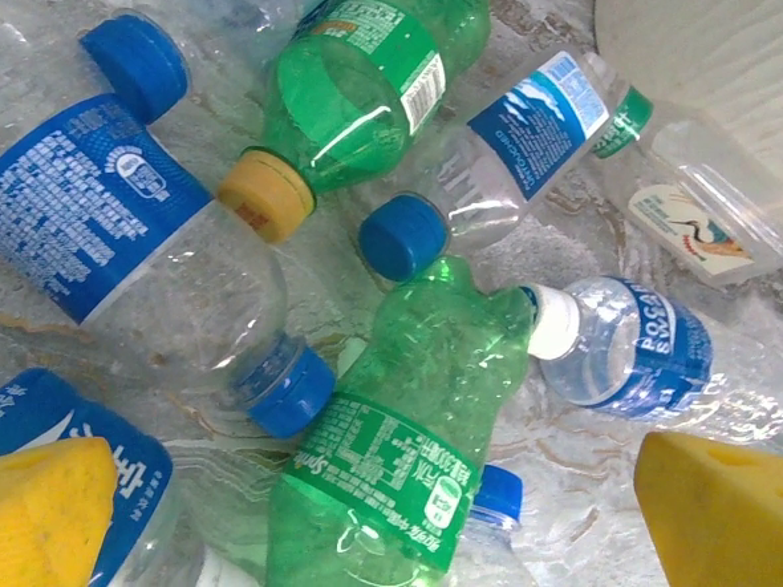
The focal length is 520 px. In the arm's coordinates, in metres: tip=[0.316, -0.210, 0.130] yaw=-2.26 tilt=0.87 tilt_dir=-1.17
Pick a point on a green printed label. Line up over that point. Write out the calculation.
Green printed label: at (368, 457)
Going straight down, the gripper lands at: (222, 447)
Gap right in the image ≈ 0.030 m
Gap up in the image ≈ -0.001 m
Image right, in the arm's axes = (cos(yaw), sin(yaw)) = (cos(-2.26), sin(-2.26)) = (-0.636, -0.772)
Image up, in the arm's axes = (-sin(yaw), cos(yaw)) = (0.772, -0.636)
Move = gap right · image right + gap up · image up = 0.030 · (-0.636, -0.772) + (-0.001) · (0.772, -0.636) = (-0.020, -0.023) m
New position = tip + move = (0.316, -0.210) + (-0.020, -0.023) = (0.296, -0.233) m
Length of the move = √((-0.020)² + (-0.023)²) = 0.030 m
Lined up already (within 0.02 m)? 0.030 ≥ 0.02, so no
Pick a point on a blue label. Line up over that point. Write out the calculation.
Blue label: at (82, 198)
Going straight down, the gripper lands at: (222, 447)
Gap right in the image ≈ -0.054 m
Gap up in the image ≈ 0.063 m
Image right, in the arm's axes = (cos(yaw), sin(yaw)) = (cos(-2.26), sin(-2.26)) = (-0.636, -0.772)
Image up, in the arm's axes = (-sin(yaw), cos(yaw)) = (0.772, -0.636)
Move = gap right · image right + gap up · image up = -0.054 · (-0.636, -0.772) + 0.063 · (0.772, -0.636) = (0.083, 0.002) m
New position = tip + move = (0.316, -0.210) + (0.083, 0.002) = (0.399, -0.208) m
Length of the move = √(0.083² + 0.002²) = 0.083 m
Lined up already (within 0.02 m)? 0.083 ≥ 0.02, so no
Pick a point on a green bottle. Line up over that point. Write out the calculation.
Green bottle: at (377, 488)
Going straight down, the gripper lands at: (222, 447)
Gap right in the image ≈ 0.032 m
Gap up in the image ≈ -0.010 m
Image right, in the arm's axes = (cos(yaw), sin(yaw)) = (cos(-2.26), sin(-2.26)) = (-0.636, -0.772)
Image up, in the arm's axes = (-sin(yaw), cos(yaw)) = (0.772, -0.636)
Move = gap right · image right + gap up · image up = 0.032 · (-0.636, -0.772) + (-0.010) · (0.772, -0.636) = (-0.028, -0.018) m
New position = tip + move = (0.316, -0.210) + (-0.028, -0.018) = (0.288, -0.228) m
Length of the move = √((-0.028)² + (-0.018)²) = 0.033 m
Lined up already (within 0.02 m)? 0.033 ≥ 0.02, so no
